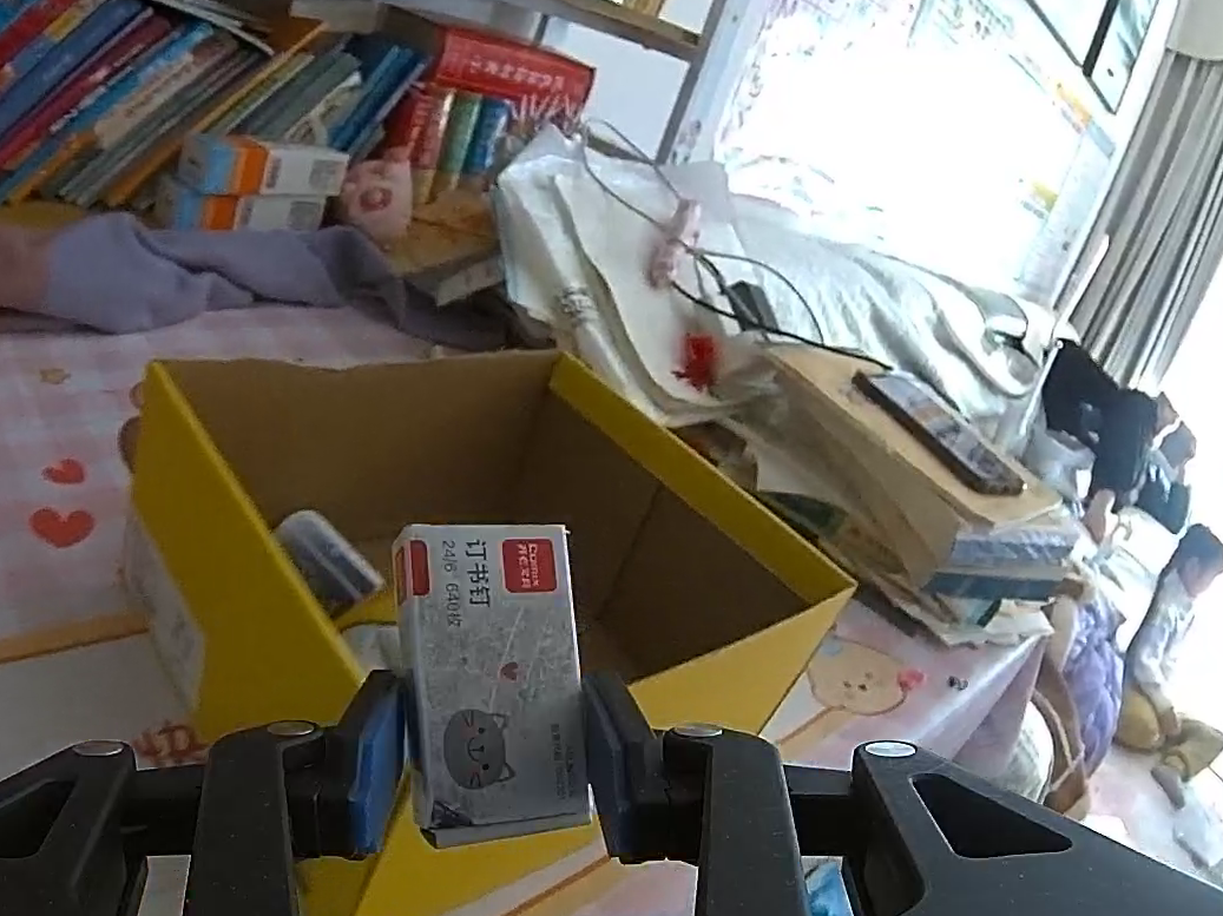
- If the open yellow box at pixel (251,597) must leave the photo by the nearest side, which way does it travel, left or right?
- Left.
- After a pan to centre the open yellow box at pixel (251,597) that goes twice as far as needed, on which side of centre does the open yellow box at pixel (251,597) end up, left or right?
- Right.
